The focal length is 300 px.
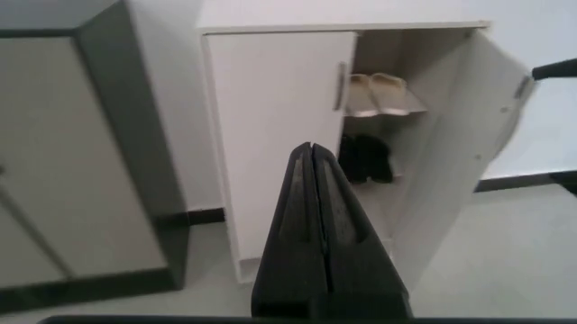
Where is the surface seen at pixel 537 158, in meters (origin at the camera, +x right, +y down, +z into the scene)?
(1.007, -0.033, 1.185)

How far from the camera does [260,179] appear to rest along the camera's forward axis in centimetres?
65.8

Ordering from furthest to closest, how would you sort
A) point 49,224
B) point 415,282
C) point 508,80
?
point 415,282 → point 49,224 → point 508,80

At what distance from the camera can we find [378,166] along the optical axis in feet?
2.639

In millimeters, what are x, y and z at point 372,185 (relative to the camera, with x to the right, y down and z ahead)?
(286, 64, 1005)

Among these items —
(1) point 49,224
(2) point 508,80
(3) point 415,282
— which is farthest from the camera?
(3) point 415,282

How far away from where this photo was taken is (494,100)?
51.0cm

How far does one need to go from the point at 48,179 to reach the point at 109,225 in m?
0.160

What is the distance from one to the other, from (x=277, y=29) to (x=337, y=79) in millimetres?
141

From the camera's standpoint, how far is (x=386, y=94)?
0.702 m

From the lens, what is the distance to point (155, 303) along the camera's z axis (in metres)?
0.864

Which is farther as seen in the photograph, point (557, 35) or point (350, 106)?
point (557, 35)

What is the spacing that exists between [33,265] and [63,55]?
559 millimetres

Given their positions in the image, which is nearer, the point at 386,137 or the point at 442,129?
the point at 442,129

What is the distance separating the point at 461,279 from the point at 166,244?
36.20 inches

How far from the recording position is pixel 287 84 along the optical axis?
52.7cm

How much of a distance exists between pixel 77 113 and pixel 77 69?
0.269 ft

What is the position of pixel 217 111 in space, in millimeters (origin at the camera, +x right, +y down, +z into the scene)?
(-129, -102, 540)

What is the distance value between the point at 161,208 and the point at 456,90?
0.745 metres

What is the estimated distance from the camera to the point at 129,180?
60.7 cm

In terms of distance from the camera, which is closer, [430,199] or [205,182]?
[430,199]

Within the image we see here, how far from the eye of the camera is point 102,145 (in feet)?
1.798

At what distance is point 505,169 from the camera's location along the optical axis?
1.199m
